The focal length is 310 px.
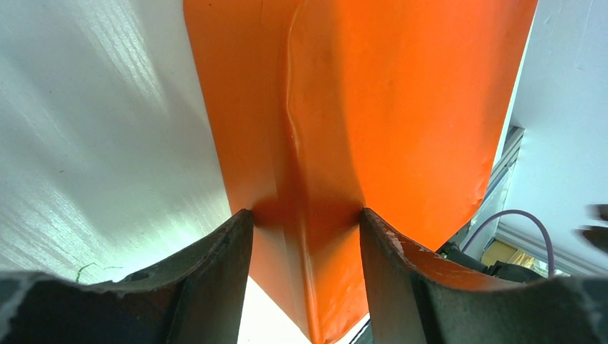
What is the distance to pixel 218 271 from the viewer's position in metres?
0.09

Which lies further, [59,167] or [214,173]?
[214,173]

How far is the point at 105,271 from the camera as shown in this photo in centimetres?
13.3

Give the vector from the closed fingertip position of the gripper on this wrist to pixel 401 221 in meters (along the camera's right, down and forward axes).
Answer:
(0.053, 0.008, 0.019)

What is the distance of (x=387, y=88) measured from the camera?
11.8 centimetres

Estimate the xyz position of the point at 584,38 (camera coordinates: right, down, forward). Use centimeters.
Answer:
(38.6, -18.9, 43.1)

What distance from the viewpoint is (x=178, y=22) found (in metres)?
0.12

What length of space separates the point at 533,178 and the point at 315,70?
69.4cm

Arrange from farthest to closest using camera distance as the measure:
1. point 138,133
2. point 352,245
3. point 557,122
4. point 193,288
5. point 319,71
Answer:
point 557,122
point 352,245
point 138,133
point 319,71
point 193,288

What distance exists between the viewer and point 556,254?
683mm

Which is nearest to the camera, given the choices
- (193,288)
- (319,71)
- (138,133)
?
(193,288)

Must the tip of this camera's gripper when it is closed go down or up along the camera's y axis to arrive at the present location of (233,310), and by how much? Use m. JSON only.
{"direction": "down", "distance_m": 0.029}

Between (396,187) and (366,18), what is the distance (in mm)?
80

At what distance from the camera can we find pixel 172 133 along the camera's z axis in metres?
0.13

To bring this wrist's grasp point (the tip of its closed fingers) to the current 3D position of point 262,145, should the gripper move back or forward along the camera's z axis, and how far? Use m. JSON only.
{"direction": "back", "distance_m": 0.041}

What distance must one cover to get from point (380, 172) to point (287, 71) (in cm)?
6.8

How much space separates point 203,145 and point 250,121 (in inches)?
1.76

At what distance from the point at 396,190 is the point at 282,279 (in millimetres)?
69

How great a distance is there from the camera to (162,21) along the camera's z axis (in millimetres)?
112

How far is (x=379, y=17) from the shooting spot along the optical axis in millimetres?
103

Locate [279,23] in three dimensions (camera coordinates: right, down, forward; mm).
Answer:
(-8, -40, 82)

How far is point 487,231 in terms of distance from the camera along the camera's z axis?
0.69 metres

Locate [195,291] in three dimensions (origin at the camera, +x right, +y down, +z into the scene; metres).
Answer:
(-0.026, 0.027, 0.071)

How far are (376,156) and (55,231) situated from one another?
0.13 metres

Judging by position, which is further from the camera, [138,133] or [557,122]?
[557,122]

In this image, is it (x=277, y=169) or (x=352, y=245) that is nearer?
(x=277, y=169)

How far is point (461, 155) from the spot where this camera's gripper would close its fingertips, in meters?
0.11
